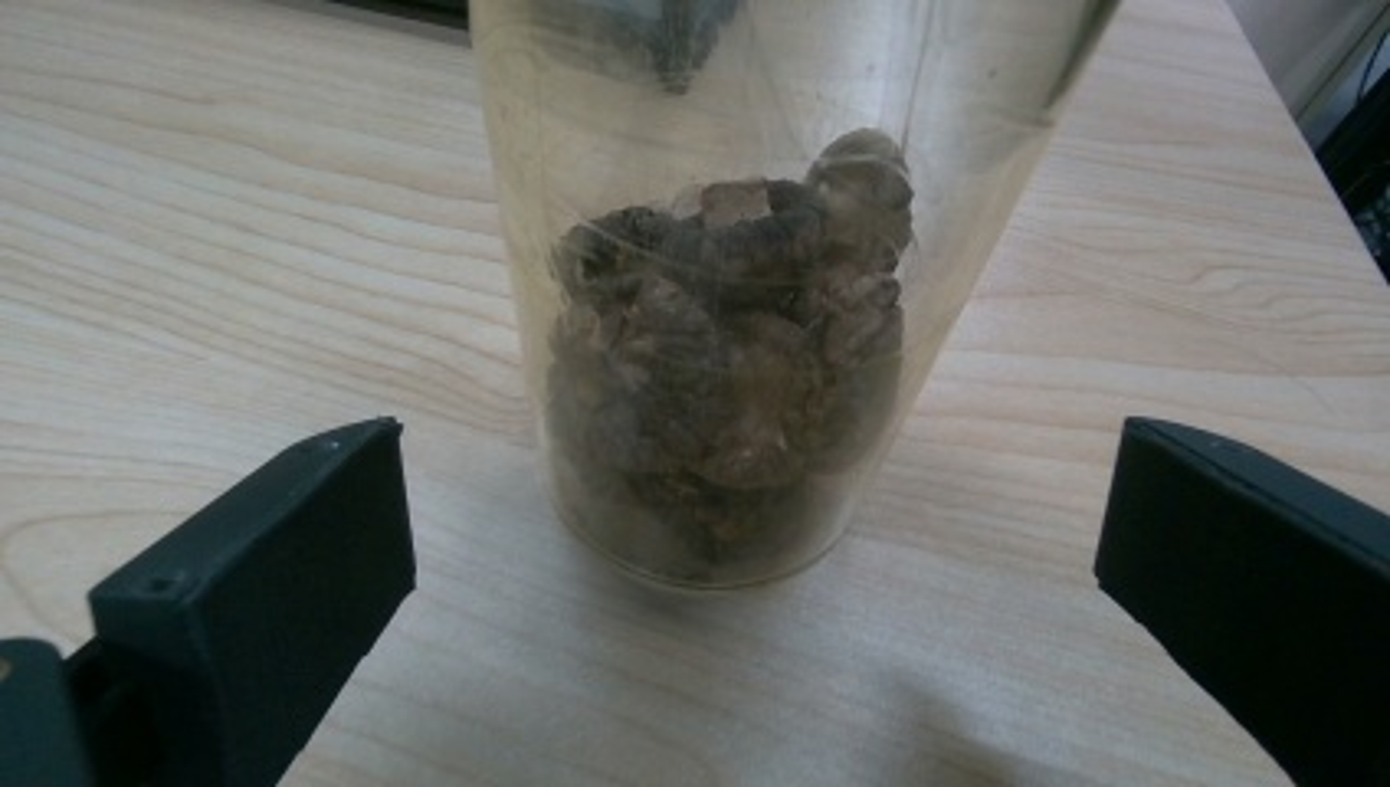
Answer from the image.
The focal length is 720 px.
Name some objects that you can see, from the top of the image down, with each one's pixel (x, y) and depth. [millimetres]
clear plastic cup: [745, 237], 77 mm
brown dried clump: [713, 362], 87 mm

